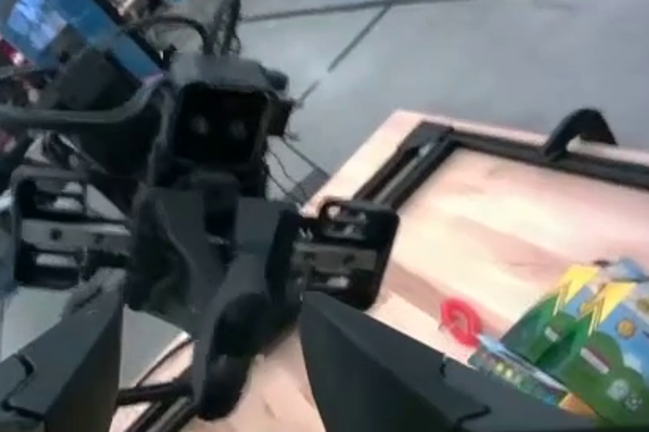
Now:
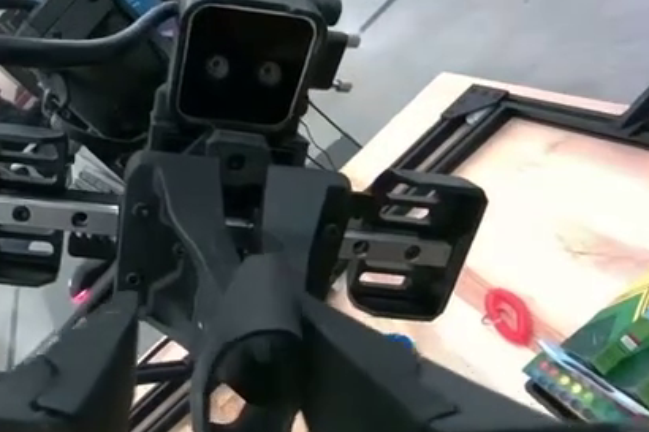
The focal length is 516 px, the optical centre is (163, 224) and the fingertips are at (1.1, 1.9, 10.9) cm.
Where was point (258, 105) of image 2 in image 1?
[229, 152]
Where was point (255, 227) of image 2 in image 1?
[230, 243]
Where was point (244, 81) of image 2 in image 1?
[219, 134]
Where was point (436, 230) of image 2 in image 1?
[367, 242]
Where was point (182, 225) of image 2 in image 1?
[178, 241]
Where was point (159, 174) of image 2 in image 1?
[159, 204]
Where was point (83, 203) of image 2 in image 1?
[99, 227]
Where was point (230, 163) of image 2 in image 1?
[210, 196]
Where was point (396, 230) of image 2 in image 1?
[337, 243]
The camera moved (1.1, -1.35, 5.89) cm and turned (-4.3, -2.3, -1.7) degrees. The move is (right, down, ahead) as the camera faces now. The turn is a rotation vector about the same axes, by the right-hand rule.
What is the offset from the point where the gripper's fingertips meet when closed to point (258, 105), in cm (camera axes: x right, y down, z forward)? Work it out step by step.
In image 1: (229, 152)
Lens distortion: small
Without the rotation = (229, 152) rotated by (4.3, 2.3, 1.7) degrees = (254, 114)
Disparity in y = 114 - 105 = 9 px, too small to triangulate
Depth ≈ 19.2 cm
Right of the camera = (x - centre x) × depth / focal length = (258 - 163) × 19.2 / 516 = 3.5 cm
Down from the camera = (y - centre y) × depth / focal length = (105 - 224) × 19.2 / 516 = -4.4 cm
From the fingertips = (right, down, depth) - fingertips = (3.5, -4.4, 19.2) - (1.1, 1.9, 10.9) = (2.4, -6.3, 8.3) cm
If I closed now, would that point be between the fingertips? no
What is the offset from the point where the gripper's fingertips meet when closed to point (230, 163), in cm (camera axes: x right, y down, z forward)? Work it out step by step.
In image 1: (210, 196)
Lens distortion: small
Without the rotation = (210, 196) rotated by (4.3, 2.3, 1.7) degrees = (233, 158)
Disparity in y = 158 - 163 = -5 px, too small to triangulate
Depth ≈ 17.7 cm
Right of the camera = (x - centre x) × depth / focal length = (230 - 163) × 17.7 / 516 = 2.3 cm
Down from the camera = (y - centre y) × depth / focal length = (163 - 224) × 17.7 / 516 = -2.1 cm
From the fingertips = (right, down, depth) - fingertips = (2.3, -2.1, 17.7) - (1.1, 1.9, 10.9) = (1.2, -4.0, 6.8) cm
If I closed now, would that point be between the fingertips? no
